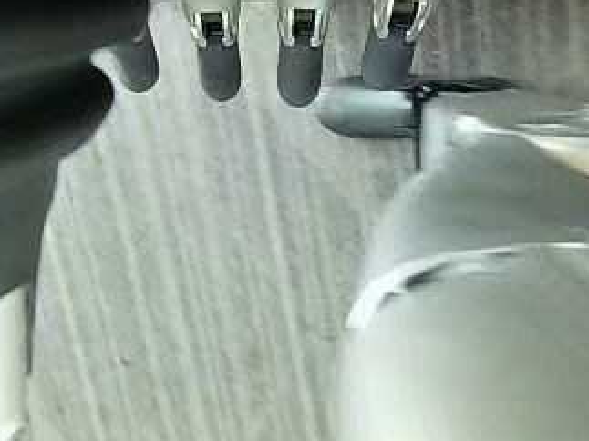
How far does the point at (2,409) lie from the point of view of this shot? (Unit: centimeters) 7.1
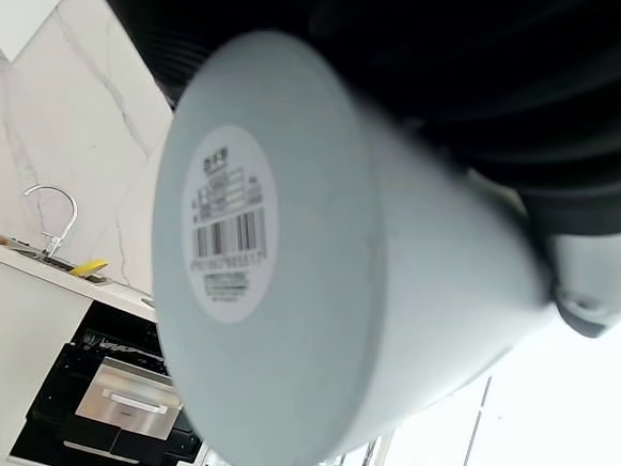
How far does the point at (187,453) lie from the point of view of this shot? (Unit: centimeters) 106.9
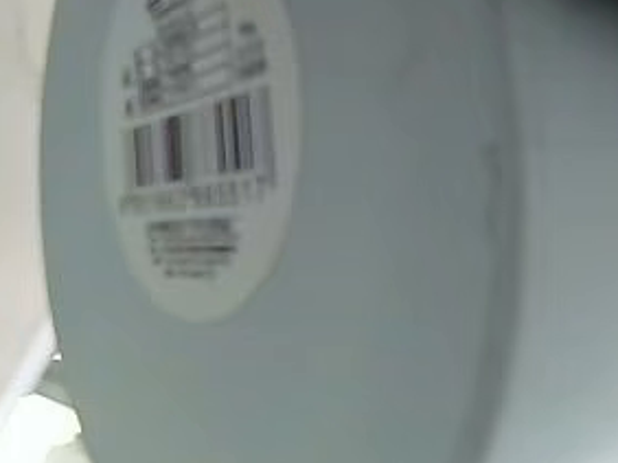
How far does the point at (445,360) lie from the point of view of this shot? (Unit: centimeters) 5.6
